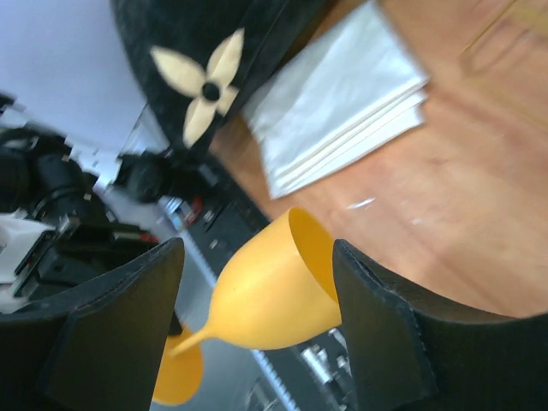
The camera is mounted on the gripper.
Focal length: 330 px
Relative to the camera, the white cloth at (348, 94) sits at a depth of 444 millimetres.
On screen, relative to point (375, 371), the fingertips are higher.
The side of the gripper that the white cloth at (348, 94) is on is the right.
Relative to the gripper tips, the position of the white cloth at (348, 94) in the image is higher.
